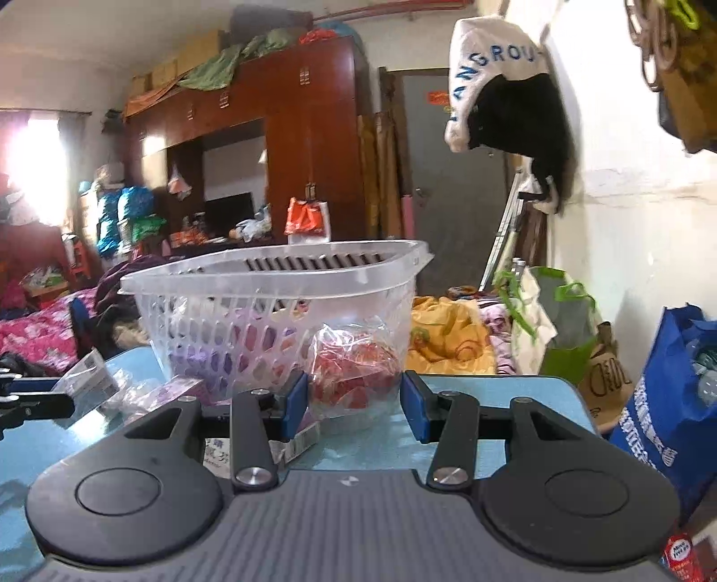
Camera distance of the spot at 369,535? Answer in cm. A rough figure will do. 4 cm
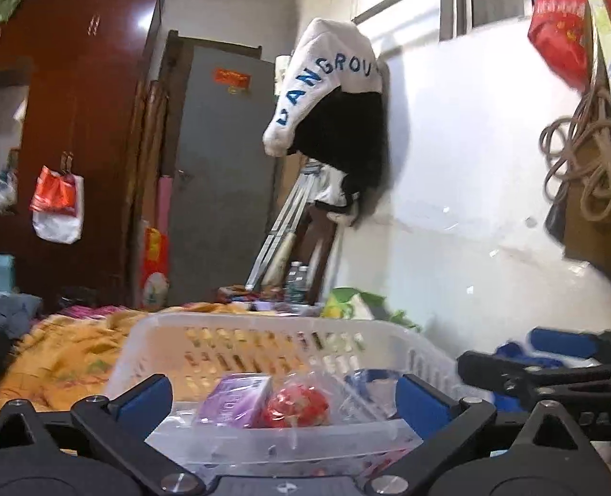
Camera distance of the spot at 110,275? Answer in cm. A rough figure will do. 210 cm
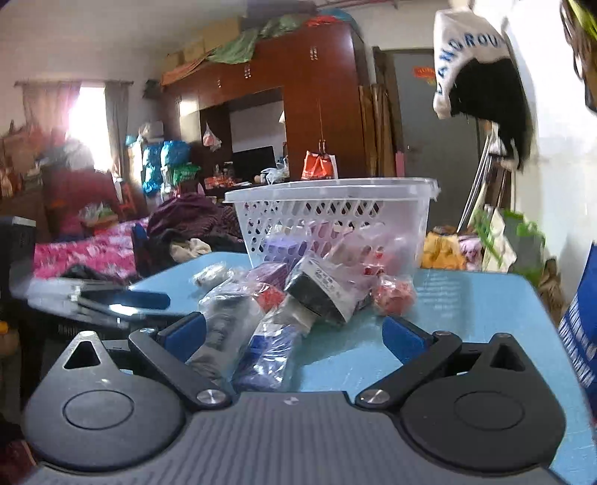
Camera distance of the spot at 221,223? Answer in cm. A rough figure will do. 162 cm
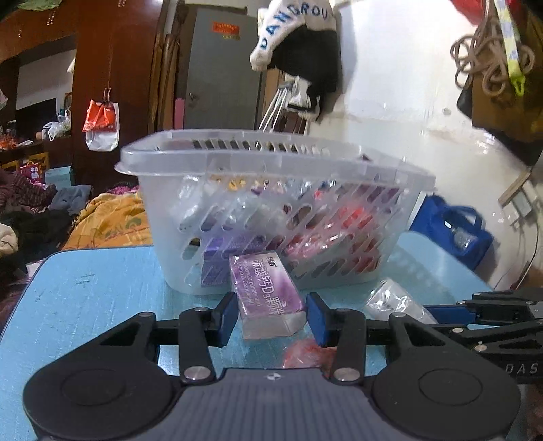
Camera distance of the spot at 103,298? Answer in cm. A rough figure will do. 19 cm
